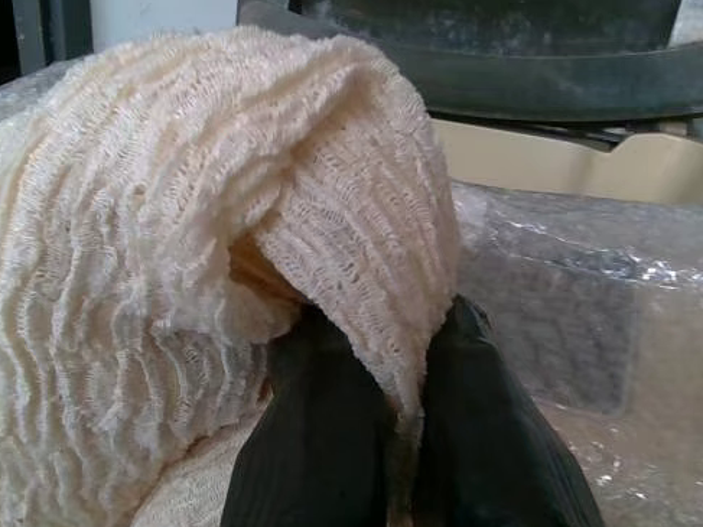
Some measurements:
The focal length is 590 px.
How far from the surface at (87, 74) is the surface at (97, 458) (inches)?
2.1
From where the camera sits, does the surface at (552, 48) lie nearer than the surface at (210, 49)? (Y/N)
N.
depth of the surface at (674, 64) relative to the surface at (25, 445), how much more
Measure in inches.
14.2
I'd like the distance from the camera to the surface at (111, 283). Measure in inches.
2.9
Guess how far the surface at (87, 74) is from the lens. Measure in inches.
3.0
